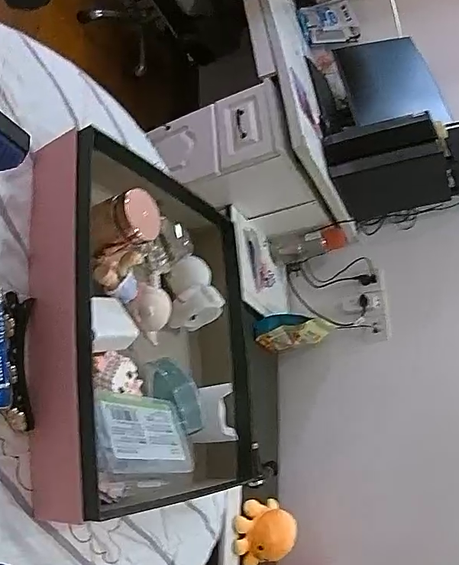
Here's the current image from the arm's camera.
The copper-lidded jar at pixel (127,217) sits 351 mm from the camera.
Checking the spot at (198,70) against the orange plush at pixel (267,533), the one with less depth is the orange plush at pixel (267,533).
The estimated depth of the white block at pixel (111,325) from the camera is 333 mm.
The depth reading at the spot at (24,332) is 292 mm.
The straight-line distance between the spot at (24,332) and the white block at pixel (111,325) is 65 mm.
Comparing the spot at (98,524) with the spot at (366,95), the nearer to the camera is the spot at (98,524).
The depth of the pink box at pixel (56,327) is 292 mm.
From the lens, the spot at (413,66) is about 1612 mm away.
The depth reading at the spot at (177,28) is 1751 mm.
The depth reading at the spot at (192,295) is 440 mm.
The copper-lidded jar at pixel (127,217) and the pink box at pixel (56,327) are 104 mm apart.
